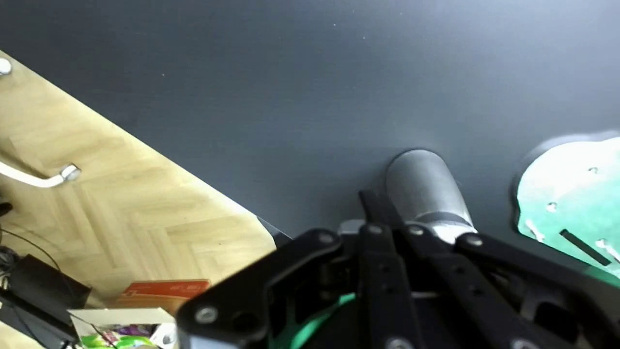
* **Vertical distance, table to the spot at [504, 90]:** 0 cm
